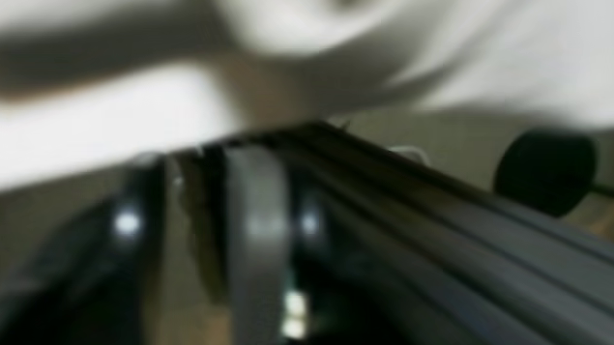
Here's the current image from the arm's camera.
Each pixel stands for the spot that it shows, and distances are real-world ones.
Let me check the distance from the spot at <41, 40> to the spot at <24, 41>.
~0.3 cm
I want to know how far the spot at <248, 65> is from the camera.
I'd say 12.2 cm.
How much distance separates the camera from the spot at <41, 40>?
The camera is 10.4 cm from the spot at <41, 40>.
Length of the straight line joining the spot at <223, 101> and the spot at <245, 49>?
Roughly 1.2 cm.
Range to the spot at <43, 161>?
It's 11.1 cm away.
